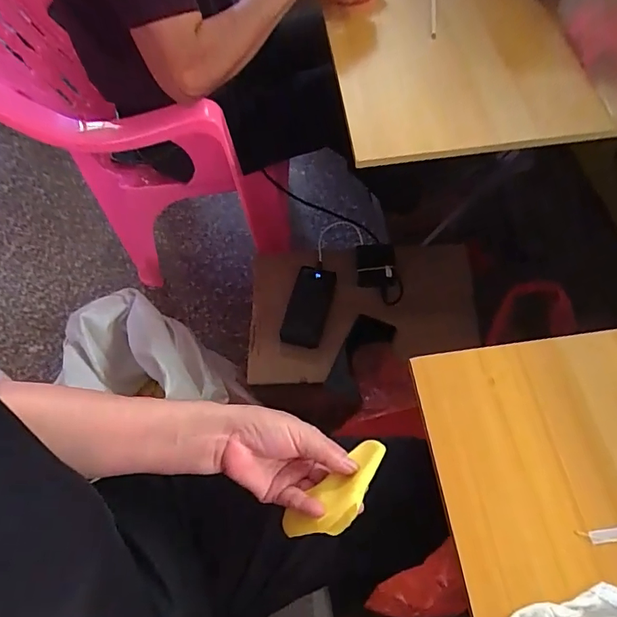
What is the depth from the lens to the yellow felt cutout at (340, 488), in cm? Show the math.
Edge pixels: (287, 536), (386, 449)
Real size across the line of sight: about 11.0 cm
Apparent size = sqrt((386 - 287)^2 + (536 - 449)^2) = 132 px
Focal length: about 460 px
Distance from the camera = focal length * real size / apparent size = 460 * 11.0 / 132 = 38.3 cm
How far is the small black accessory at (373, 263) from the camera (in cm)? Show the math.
Edge pixels: (375, 243), (375, 288)
Real size across the line of sight: about 8.4 cm
Apparent size = 288 - 243 = 45 px
Distance from the camera = focal length * real size / apparent size = 460 * 8.4 / 45 = 85.9 cm
